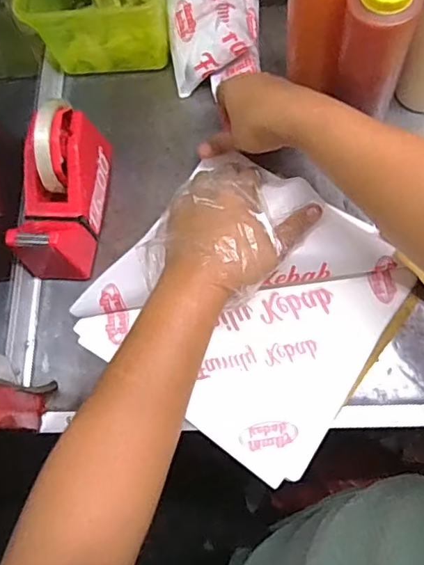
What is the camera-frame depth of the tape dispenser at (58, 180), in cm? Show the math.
Edge pixels: (77, 109), (42, 280)
Actual span across the line of sight ≈ 17.1 cm
Span in pixels = √((77 - 42)² + (280 - 109)²) = 175 px
Focal length ≈ 520 px
Depth = focal length · actual span / span in pixels = 520 · 17.1 / 175 = 50.8 cm
